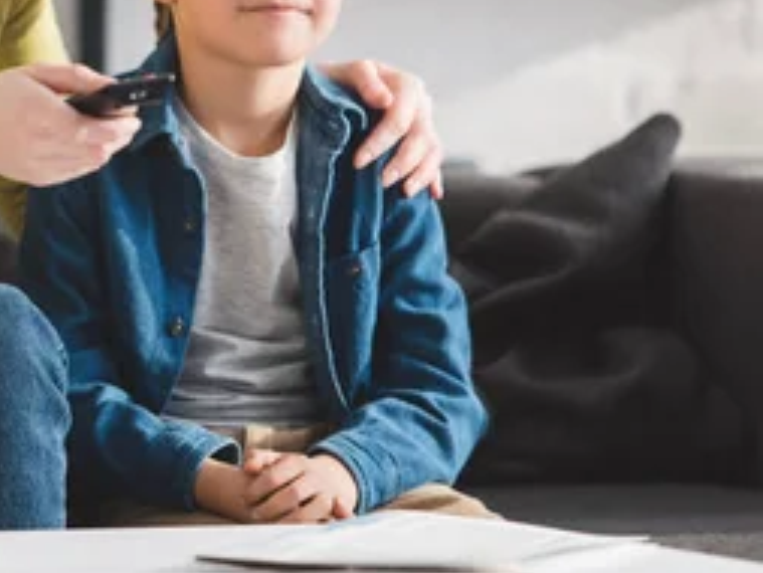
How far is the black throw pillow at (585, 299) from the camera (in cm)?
415.6
